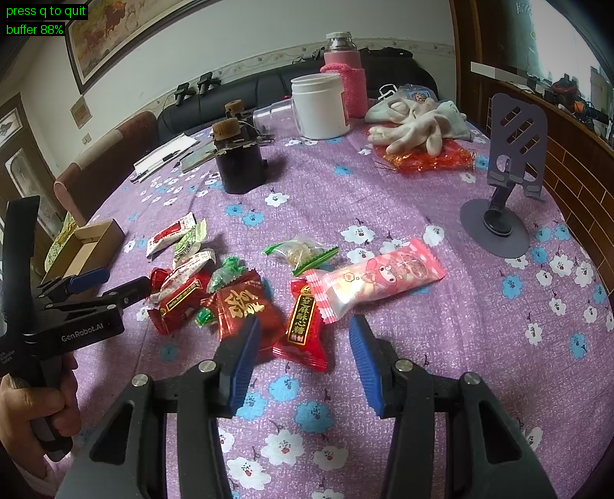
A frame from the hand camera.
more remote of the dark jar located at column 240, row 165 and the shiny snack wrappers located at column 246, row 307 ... The dark jar.
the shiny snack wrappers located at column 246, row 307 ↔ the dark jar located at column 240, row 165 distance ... 17.9 centimetres.
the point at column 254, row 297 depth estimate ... 15.4 centimetres.
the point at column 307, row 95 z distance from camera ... 29.1 centimetres.
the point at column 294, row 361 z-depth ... 13.4 centimetres.
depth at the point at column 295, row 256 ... 17.2 centimetres.
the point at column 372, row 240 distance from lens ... 19.1 centimetres.
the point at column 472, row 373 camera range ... 6.5 centimetres.
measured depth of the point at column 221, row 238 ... 23.1 centimetres.
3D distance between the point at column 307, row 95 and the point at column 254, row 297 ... 30.4 centimetres.
